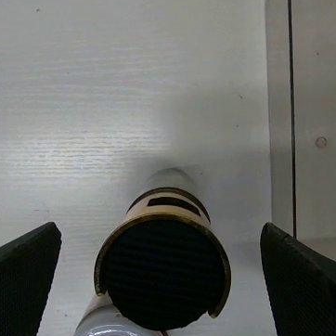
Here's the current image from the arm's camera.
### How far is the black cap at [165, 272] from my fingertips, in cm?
3.6

